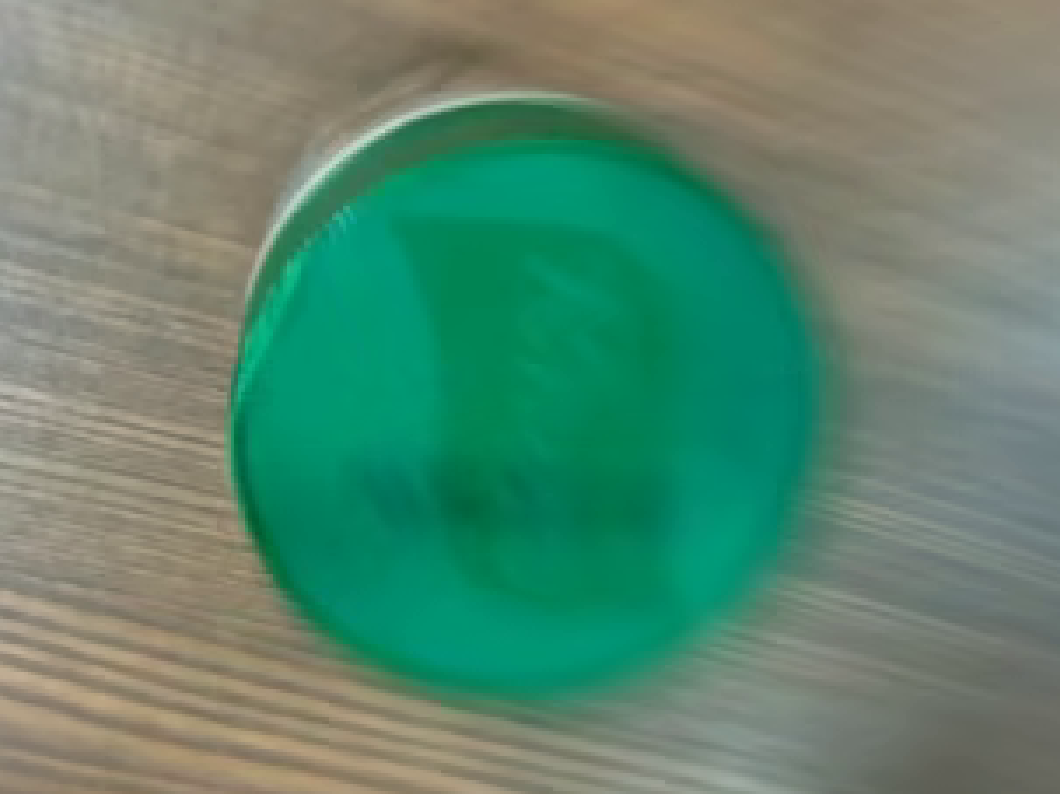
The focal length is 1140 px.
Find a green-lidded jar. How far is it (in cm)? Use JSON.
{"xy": [526, 421], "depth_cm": 13.2}
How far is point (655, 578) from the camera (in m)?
0.140
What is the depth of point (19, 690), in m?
0.221
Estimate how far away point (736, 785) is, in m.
0.256
